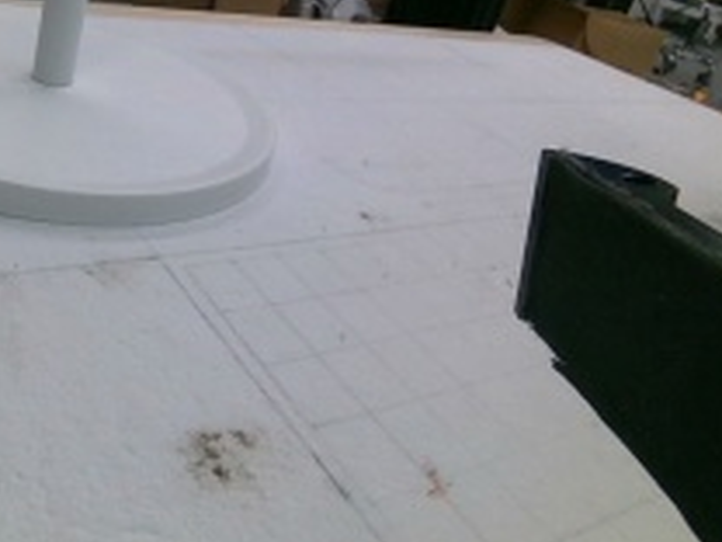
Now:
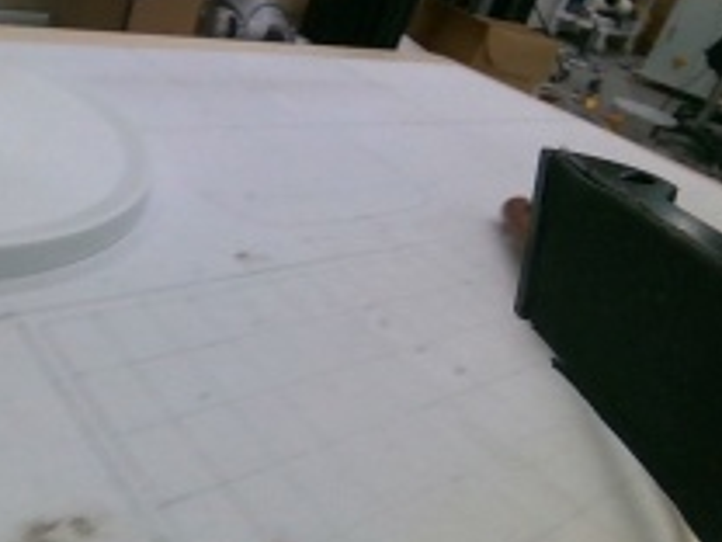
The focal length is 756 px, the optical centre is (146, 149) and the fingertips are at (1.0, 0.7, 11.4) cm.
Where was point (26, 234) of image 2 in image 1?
[164, 186]
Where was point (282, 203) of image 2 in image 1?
[399, 170]
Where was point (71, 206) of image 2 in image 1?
[202, 163]
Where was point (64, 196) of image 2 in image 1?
[194, 154]
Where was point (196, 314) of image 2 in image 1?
[327, 265]
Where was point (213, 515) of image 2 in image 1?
[362, 438]
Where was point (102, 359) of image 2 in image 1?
[244, 299]
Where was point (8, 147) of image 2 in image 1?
[138, 110]
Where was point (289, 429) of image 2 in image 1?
[427, 369]
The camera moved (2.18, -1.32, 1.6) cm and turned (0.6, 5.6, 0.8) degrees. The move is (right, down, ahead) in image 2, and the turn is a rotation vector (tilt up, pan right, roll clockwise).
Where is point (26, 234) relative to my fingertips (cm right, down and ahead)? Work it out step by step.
In image 1: (164, 186)
Lens distortion: small
Corrected for the turn = (164, 186) rotated by (-0.6, -5.6, -0.8) degrees = (91, 194)
Disparity in x = 91 - 26 = 65 px
Pixels from centre = 91 - 146 = -55 px
Depth = (focal length · move right - pixels from centre · move ahead) / disparity = (756 · 2.18 - (-55) · 1.6) / 65 = (1648.08 - (-88)) / 65 = 1736.08 / 65 = 26.7 cm
Right of the camera = (x - centre x) · depth / focal length = (26 - 146) · 26.7 / 756 = -4.2 cm
Down from the camera = (y - centre y) · depth / focal length = (234 - 149) · 26.7 / 756 = 3.0 cm
From the fingertips = (right, down, depth) - fingertips = (-4.2, 3.0, 26.7) - (1.0, 0.7, 11.4) = (-5.2, 2.3, 15.3) cm
Between the fingers? no
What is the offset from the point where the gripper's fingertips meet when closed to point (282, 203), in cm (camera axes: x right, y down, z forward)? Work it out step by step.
In image 1: (399, 170)
Lens distortion: small
Corrected for the turn = (399, 170) rotated by (-0.6, -5.6, -0.8) degrees = (320, 174)
Disparity in x = 320 - 282 = 38 px
Pixels from centre = 320 - 146 = 174 px
Depth = (focal length · move right - pixels from centre · move ahead) / disparity = (756 · 2.18 - 174 · 1.6) / 38 = (1648.08 - 278.4) / 38 = 1369.68 / 38 = 36.0 cm
Right of the camera = (x - centre x) · depth / focal length = (282 - 146) · 36.0 / 756 = 6.5 cm
Down from the camera = (y - centre y) · depth / focal length = (203 - 149) · 36.0 / 756 = 2.6 cm
From the fingertips = (right, down, depth) - fingertips = (6.5, 2.6, 36.0) - (1.0, 0.7, 11.4) = (5.5, 1.9, 24.6) cm
Between the fingers? no
